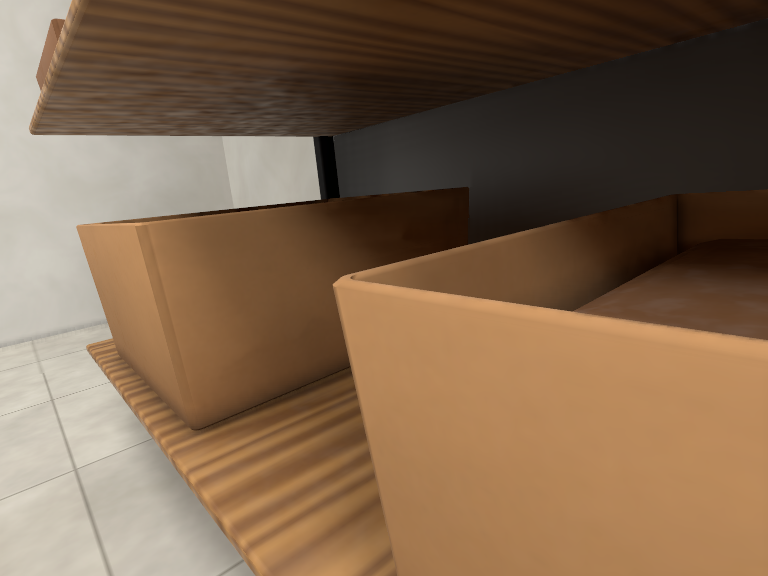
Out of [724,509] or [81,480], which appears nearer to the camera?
[724,509]

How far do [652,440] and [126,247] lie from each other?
74.0 cm

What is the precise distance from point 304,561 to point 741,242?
66.0cm

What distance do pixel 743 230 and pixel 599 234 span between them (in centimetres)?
31.1

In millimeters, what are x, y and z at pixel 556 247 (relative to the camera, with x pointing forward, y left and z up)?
(455, -181, 42)

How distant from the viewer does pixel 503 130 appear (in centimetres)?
119.9

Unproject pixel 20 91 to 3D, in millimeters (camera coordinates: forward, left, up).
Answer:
(2222, 1861, 1006)

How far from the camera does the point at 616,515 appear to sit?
0.554ft

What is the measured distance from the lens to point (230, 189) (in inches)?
117.65

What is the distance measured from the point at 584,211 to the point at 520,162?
0.22 m

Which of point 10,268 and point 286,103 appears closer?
point 286,103

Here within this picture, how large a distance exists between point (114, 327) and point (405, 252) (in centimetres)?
71.2

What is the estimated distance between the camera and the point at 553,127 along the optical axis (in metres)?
1.09

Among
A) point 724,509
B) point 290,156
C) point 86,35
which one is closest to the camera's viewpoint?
point 724,509

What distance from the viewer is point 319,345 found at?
83.6 centimetres

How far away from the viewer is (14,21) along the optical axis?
2180 mm

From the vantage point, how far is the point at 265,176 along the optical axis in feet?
8.20

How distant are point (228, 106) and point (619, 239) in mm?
885

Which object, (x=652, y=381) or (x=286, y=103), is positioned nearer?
(x=652, y=381)

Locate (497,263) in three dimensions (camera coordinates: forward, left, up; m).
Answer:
(0.387, -0.101, 0.022)

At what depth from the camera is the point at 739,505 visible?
13.5 centimetres

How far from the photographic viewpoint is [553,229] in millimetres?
450

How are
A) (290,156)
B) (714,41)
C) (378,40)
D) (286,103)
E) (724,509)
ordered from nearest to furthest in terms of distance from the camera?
(724,509), (378,40), (714,41), (286,103), (290,156)
